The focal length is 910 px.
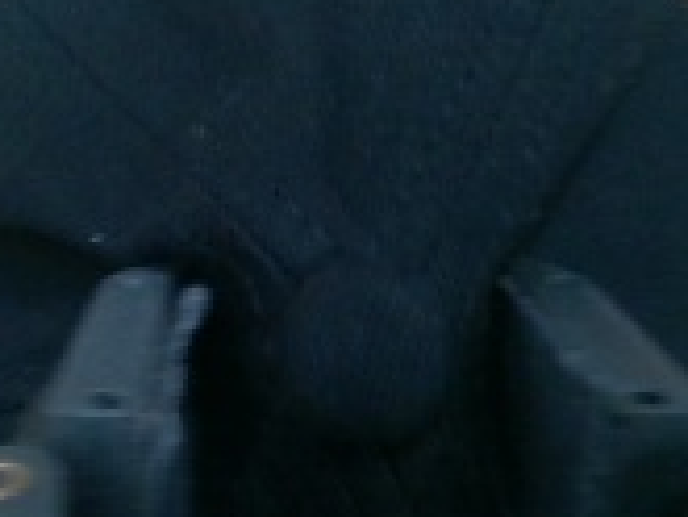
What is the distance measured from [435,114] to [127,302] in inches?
1.94

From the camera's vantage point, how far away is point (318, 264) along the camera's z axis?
0.352 ft

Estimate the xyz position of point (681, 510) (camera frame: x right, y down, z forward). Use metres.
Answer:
(0.027, 0.021, 0.076)

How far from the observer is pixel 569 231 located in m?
0.123

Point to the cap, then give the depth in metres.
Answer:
(302, 93), 0.124 metres

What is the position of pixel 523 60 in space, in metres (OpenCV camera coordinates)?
(0.024, -0.026, 0.125)

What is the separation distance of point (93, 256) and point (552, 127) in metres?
0.062

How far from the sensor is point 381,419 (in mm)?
96

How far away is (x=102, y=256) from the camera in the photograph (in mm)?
113

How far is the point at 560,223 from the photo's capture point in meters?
0.122

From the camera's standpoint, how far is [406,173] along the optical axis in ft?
0.382

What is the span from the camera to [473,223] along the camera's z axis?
113 millimetres

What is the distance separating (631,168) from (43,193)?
0.080 meters

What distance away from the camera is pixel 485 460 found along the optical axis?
0.329ft

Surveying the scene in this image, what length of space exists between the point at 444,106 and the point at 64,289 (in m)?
0.055
